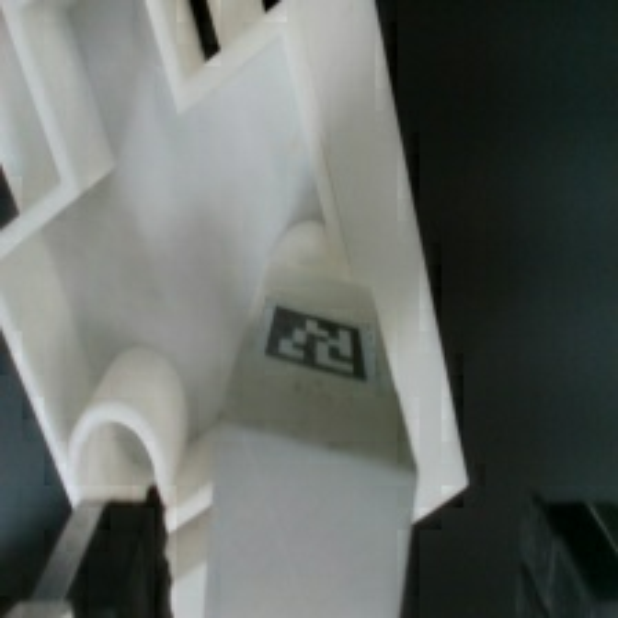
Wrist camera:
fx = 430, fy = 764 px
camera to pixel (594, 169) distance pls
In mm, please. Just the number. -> 156
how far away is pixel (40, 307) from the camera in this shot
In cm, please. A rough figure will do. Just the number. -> 15
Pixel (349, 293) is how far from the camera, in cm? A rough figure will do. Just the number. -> 12
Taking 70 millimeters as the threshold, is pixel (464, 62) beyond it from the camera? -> yes
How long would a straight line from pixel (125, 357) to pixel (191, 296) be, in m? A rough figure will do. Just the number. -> 0.03
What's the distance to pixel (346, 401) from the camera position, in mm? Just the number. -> 80
